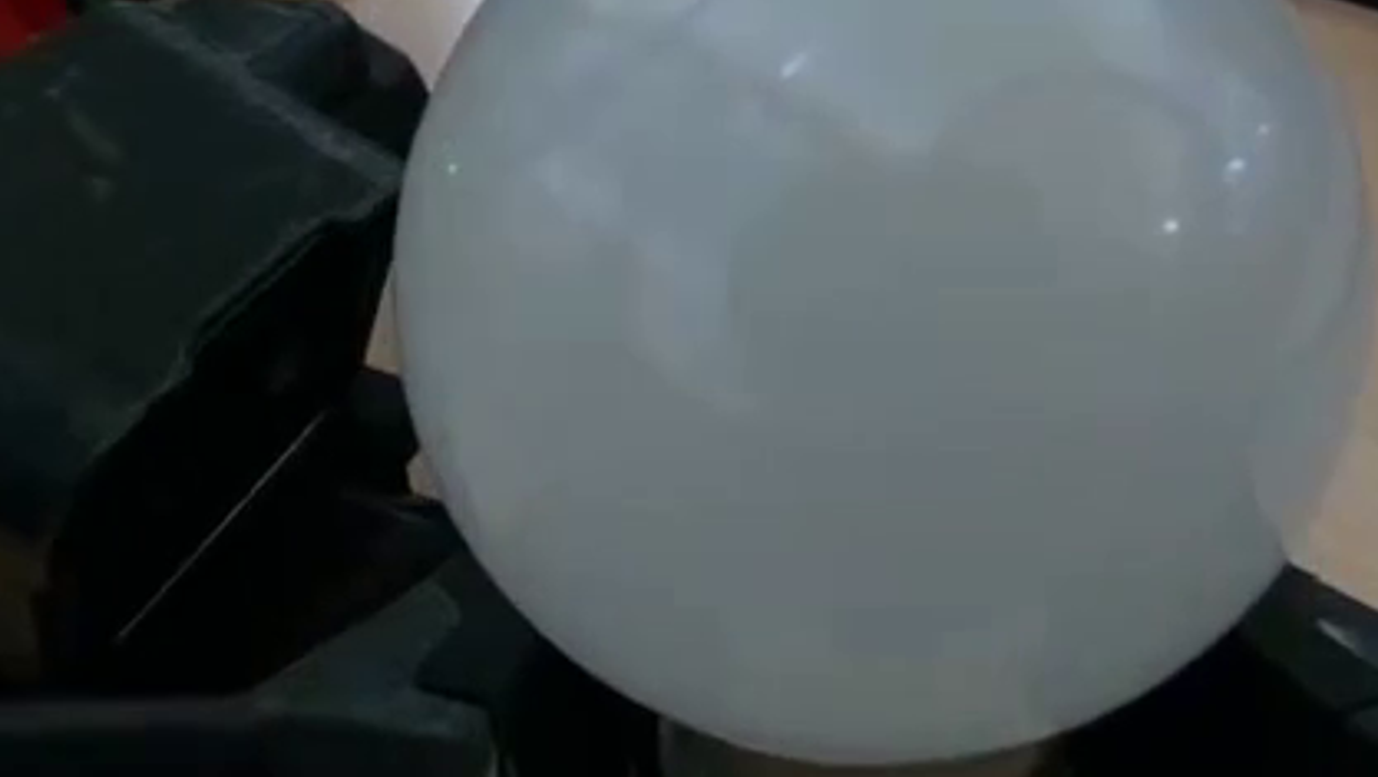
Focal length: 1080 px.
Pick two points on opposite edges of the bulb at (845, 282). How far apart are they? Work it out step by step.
Real size ~ 5.7 cm
Endpoints: (401, 282), (1366, 282)
Size in pixels = 1366 - 401 = 965 px
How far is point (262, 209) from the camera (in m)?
0.100
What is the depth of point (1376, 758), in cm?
5.3
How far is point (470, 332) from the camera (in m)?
0.063
